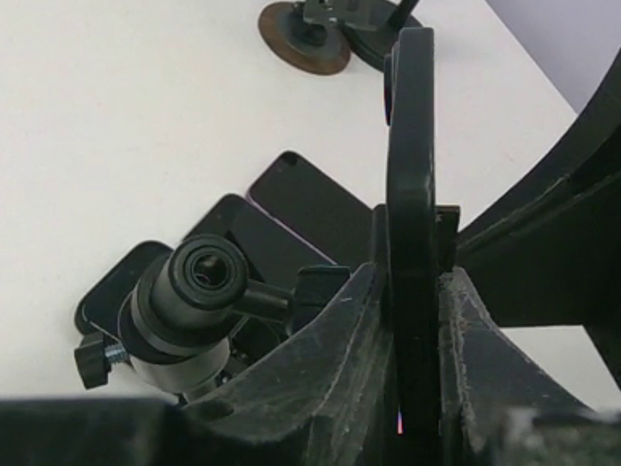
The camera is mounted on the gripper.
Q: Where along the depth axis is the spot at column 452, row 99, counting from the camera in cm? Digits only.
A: 72.9
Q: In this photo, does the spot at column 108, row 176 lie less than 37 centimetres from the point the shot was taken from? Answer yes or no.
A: no
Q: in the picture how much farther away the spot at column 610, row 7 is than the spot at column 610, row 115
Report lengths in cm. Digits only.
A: 61.3
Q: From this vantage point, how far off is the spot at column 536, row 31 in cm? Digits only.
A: 89.8
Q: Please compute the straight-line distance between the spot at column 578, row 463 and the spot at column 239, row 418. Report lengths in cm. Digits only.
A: 4.7
